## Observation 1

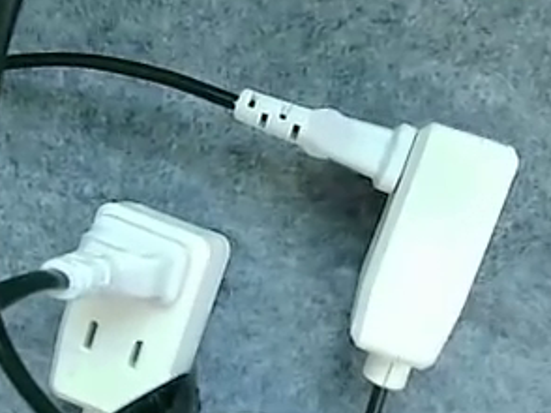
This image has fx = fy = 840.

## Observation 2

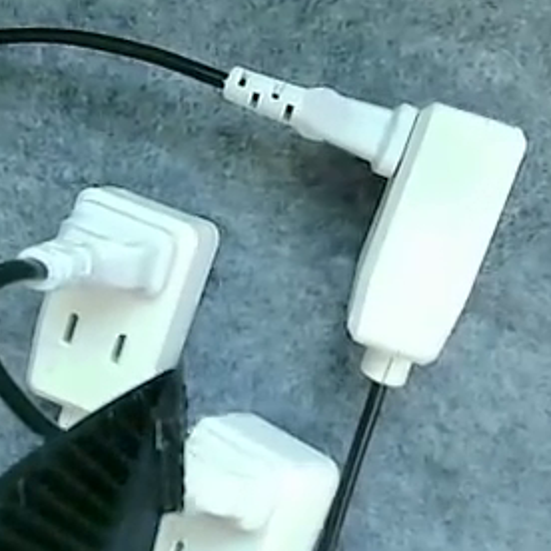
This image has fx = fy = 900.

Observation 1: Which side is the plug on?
right

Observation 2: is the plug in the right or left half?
right

